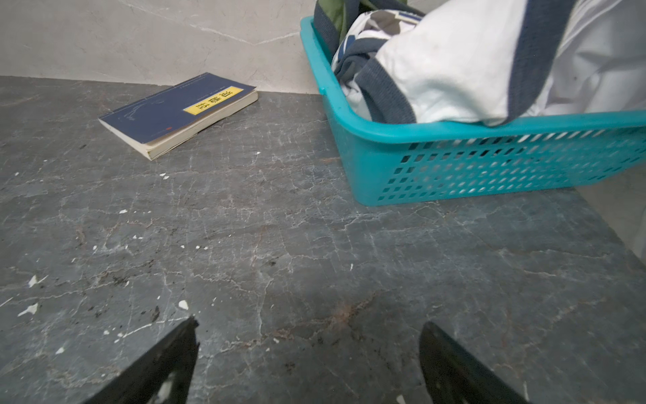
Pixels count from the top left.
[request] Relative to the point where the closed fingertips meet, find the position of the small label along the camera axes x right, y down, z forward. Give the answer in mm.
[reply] (-127, -204, 252)
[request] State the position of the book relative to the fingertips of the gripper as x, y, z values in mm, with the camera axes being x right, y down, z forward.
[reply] (-195, -150, 204)
